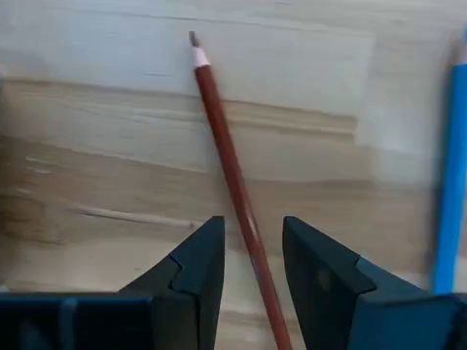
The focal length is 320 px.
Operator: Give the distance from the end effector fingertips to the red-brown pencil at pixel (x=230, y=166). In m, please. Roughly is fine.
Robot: Approximately 0.04 meters.
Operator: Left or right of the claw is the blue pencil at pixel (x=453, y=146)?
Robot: Right.
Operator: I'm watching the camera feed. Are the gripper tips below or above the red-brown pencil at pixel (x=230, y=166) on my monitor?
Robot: Below.
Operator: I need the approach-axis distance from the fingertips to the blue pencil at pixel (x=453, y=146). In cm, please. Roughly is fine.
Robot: Approximately 3 centimeters.
